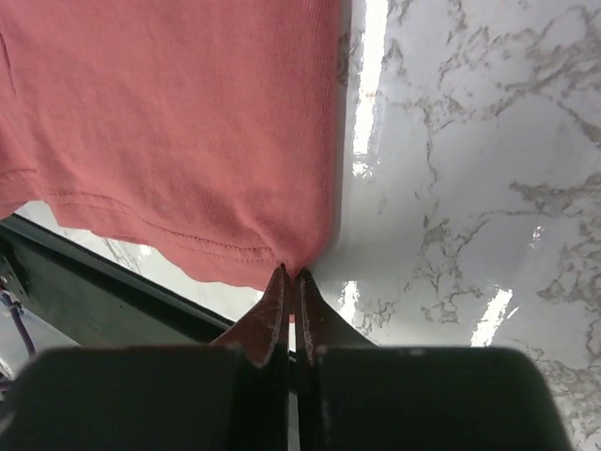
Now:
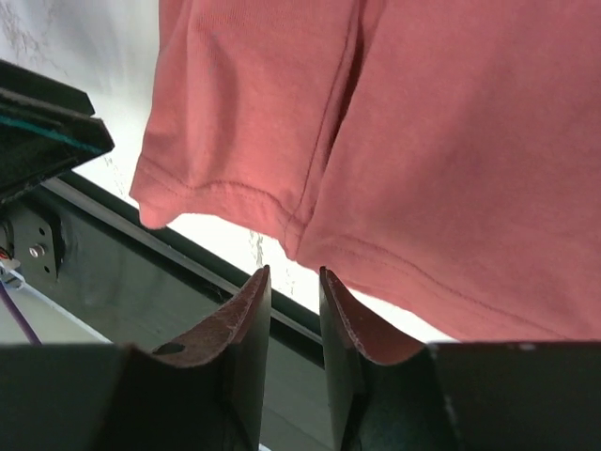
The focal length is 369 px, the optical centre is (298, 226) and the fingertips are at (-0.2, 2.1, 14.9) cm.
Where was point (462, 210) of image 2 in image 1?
[125, 145]
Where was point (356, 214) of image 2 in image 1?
[75, 171]
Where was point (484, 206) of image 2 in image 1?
[134, 137]
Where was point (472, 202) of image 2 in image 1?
[126, 136]
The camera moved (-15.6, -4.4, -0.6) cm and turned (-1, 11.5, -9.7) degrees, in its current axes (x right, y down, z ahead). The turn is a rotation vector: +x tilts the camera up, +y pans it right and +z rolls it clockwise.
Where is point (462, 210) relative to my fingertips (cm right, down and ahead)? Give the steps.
In image 1: (125, 145)
Lens distortion: small
Corrected for the turn = (125, 145) rotated by (1, -11.5, 9.7) degrees = (43, 89)
Parallax in x = 43 - 462 = -419 px
Pixels from centre = 43 - 298 = -255 px
Depth = (focal length * move right - pixels from centre * move ahead) / parallax = (369 * (-15.6) - (-255) * (-0.6)) / (-419) = (-5756.4 - 153) / (-419) = -5909.4 / (-419) = 14.1 cm
Right of the camera = (x - centre x) * depth / focal length = (462 - 298) * 14.1 / 369 = 6.3 cm
Down from the camera = (y - centre y) * depth / focal length = (210 - 226) * 14.1 / 369 = -0.6 cm
Offset = (right, down, depth) - fingertips = (6.3, -0.6, 14.1) - (-0.2, 2.1, 14.9) = (6.5, -2.7, -0.8) cm
Would closing now pinch that exact spot? no
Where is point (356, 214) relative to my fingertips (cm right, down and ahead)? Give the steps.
In image 1: (75, 171)
Lens distortion: small
Corrected for the turn = (75, 171) rotated by (1, -11.5, 9.7) degrees = (-26, 105)
Parallax in x = -26 - 356 = -382 px
Pixels from centre = -26 - 298 = -324 px
Depth = (focal length * move right - pixels from centre * move ahead) / parallax = (369 * (-15.6) - (-324) * (-0.6)) / (-382) = (-5756.4 - 194.4) / (-382) = -5950.8 / (-382) = 15.6 cm
Right of the camera = (x - centre x) * depth / focal length = (356 - 298) * 15.6 / 369 = 2.5 cm
Down from the camera = (y - centre y) * depth / focal length = (214 - 226) * 15.6 / 369 = -0.5 cm
Offset = (right, down, depth) - fingertips = (2.5, -0.5, 15.6) - (-0.2, 2.1, 14.9) = (2.7, -2.6, 0.7) cm
Would closing now pinch that exact spot? no
